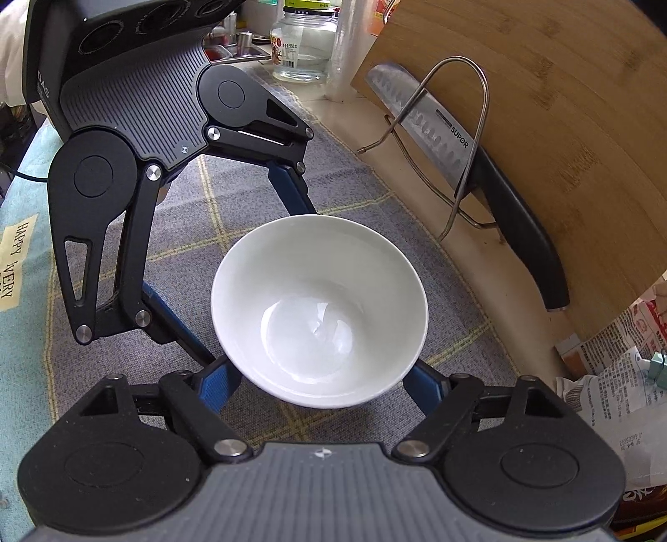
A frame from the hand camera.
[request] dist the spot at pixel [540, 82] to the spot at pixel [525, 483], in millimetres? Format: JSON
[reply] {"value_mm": 250}
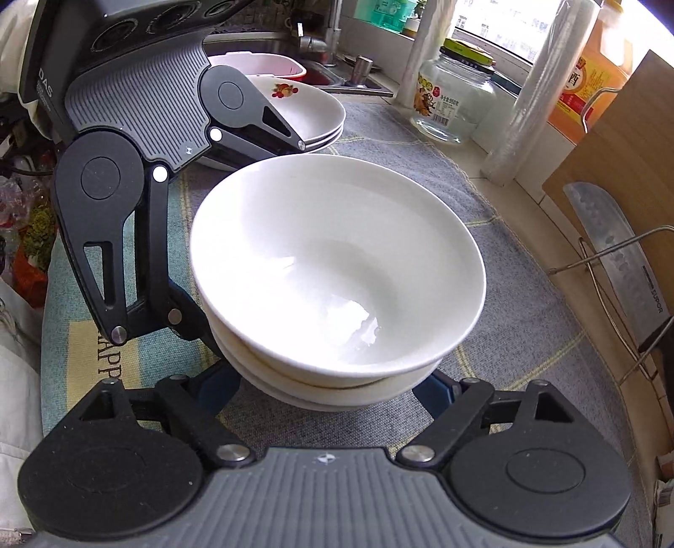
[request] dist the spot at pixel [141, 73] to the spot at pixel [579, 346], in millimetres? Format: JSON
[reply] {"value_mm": 371}
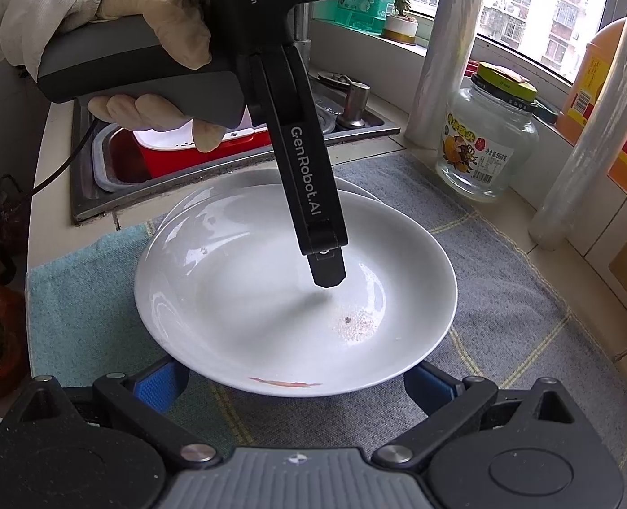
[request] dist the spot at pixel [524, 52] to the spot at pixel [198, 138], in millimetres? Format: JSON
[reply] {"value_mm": 547}
